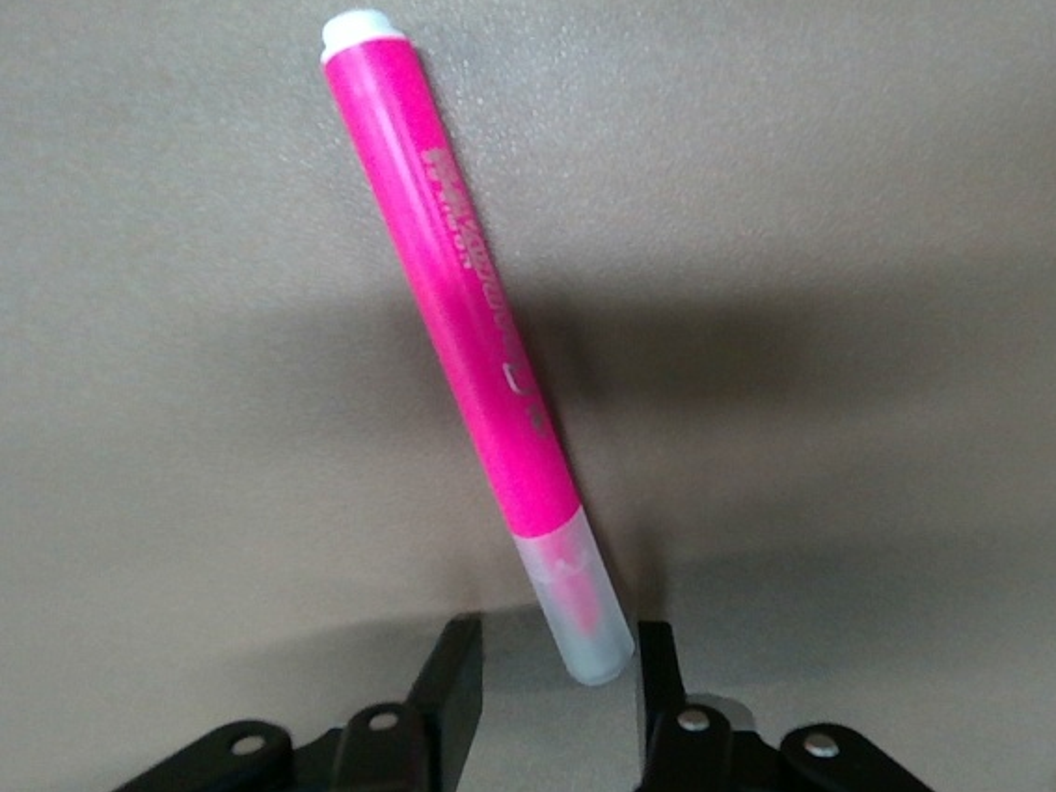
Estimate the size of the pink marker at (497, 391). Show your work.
Real size ≈ 13.7 cm
Endpoints: (350, 12), (609, 679)
Size in pixels = sqrt((609 - 350)^2 + (679 - 12)^2) = 716 px
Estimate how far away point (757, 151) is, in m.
0.135
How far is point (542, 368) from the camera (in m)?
0.143
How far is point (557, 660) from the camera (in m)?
0.161
